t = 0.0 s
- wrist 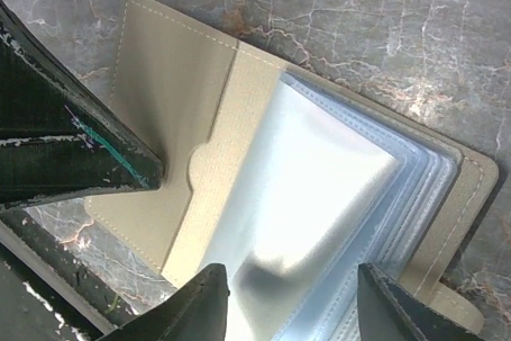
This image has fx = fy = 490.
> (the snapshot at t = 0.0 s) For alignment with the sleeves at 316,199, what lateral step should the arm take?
Right by 0.8 centimeters.
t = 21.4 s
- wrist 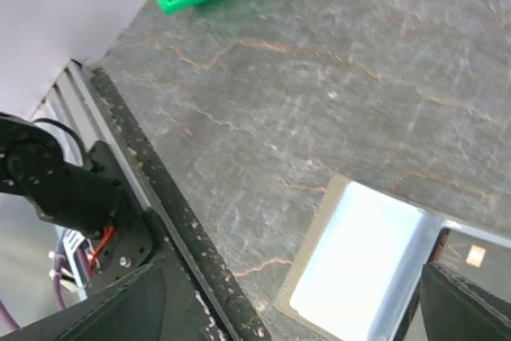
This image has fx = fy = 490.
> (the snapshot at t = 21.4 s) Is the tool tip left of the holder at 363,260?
Yes.
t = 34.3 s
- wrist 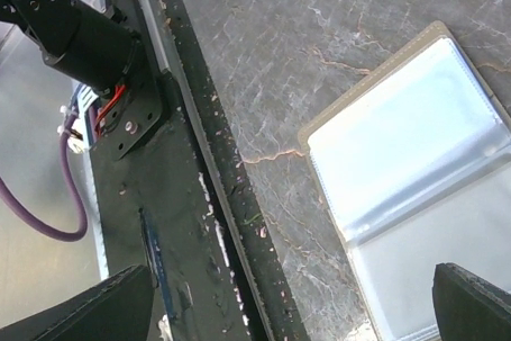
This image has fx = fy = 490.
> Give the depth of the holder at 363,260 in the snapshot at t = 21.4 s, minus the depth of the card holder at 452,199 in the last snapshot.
8.7 centimeters.
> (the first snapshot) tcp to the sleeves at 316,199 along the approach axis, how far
Approx. 2.2 centimeters.
